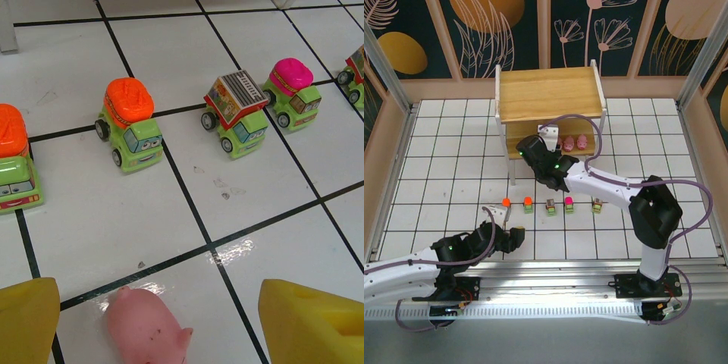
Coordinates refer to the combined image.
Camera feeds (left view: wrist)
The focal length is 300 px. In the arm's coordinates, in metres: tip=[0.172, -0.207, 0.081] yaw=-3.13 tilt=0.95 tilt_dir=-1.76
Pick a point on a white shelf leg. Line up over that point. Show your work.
White shelf leg: at (4, 30)
Spot straight below the gripper: (128, 305)
Offset right in the picture ≈ -0.088 m
Offset up in the picture ≈ 0.163 m
Picture right, in the arm's axes = (cos(yaw), sin(yaw)) = (cos(-3.13), sin(-3.13)) = (-1.000, -0.012)
Picture up, in the arm's axes = (-sin(yaw), cos(yaw)) = (0.012, -1.000)
Move = offset right * picture right + offset up * picture up = -0.088 * (-1.000, -0.012) + 0.163 * (0.012, -1.000) = (0.090, -0.162) m
Target = tip + move = (0.172, -0.207) + (0.090, -0.162) = (0.262, -0.369) m
Length of the move = sqrt(0.090^2 + (-0.162)^2) = 0.185 m
Lined up already (within 0.02 m)? 0.185 >= 0.02, so no
